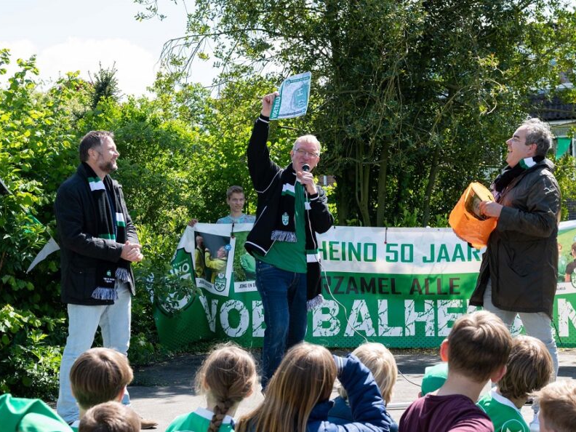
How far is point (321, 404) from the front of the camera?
2998 mm

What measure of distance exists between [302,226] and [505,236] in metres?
1.53

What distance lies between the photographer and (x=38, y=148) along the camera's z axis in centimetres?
733

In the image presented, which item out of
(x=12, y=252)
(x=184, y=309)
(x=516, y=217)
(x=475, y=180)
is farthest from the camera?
(x=475, y=180)

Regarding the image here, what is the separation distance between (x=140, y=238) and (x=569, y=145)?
19.9ft

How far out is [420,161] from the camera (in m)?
11.6

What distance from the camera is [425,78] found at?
1090cm

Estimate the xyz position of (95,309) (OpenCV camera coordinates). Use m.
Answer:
(-1.37, 0.66, 5.78)

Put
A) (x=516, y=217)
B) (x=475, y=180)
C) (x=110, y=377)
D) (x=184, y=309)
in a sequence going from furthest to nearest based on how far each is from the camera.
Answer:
1. (x=475, y=180)
2. (x=184, y=309)
3. (x=516, y=217)
4. (x=110, y=377)

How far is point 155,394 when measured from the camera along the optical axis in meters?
7.20

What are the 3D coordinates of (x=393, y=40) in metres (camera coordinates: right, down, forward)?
(1.33, -2.20, 10.18)

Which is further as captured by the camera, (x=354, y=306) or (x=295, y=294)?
(x=354, y=306)

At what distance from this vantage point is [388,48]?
1035 centimetres

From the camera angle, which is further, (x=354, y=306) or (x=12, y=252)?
(x=354, y=306)

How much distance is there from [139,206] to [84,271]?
4571mm

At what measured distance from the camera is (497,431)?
11.6ft

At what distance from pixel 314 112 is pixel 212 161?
1720 mm

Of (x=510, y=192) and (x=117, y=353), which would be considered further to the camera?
(x=510, y=192)

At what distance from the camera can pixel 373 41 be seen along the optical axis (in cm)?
1024

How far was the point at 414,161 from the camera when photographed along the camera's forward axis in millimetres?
11541

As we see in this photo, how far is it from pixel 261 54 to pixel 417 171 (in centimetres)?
281

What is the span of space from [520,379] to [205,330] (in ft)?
21.3

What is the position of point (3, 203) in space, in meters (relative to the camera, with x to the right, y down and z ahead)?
(-2.40, -0.11, 6.84)
